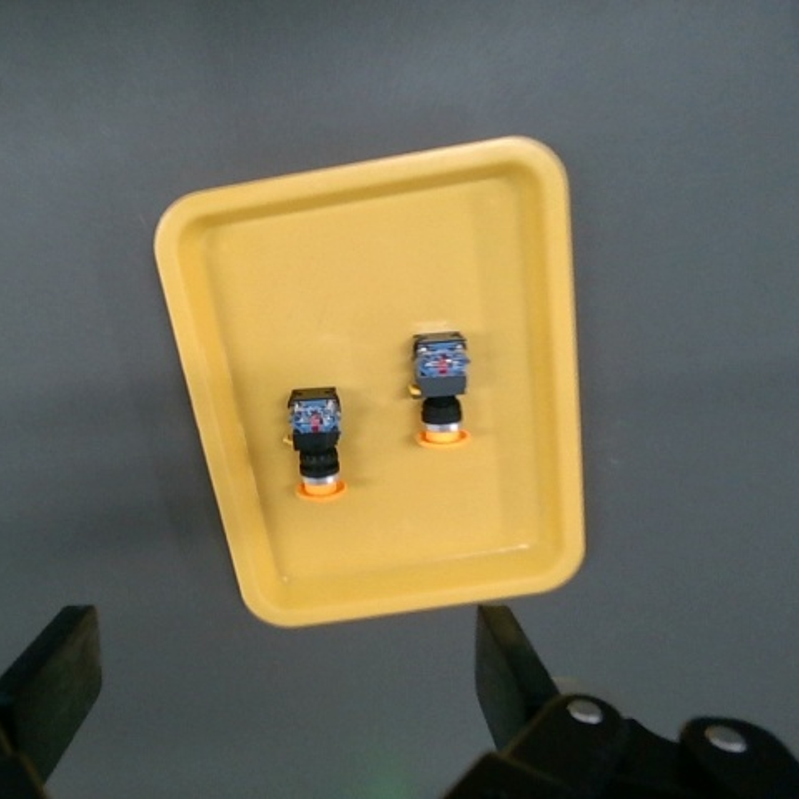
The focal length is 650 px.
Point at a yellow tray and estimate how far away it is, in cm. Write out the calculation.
Pixel: (303, 278)
Endpoints: (352, 165), (425, 607)
Apparent size = sqrt((425 - 352)**2 + (607 - 165)**2) = 448 px
Actual size ~ 33.7 cm
Depth = focal length * actual size / apparent size = 650 * 33.7 / 448 = 48.9 cm
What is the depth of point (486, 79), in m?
0.411
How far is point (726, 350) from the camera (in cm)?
46.7
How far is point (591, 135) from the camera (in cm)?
42.1
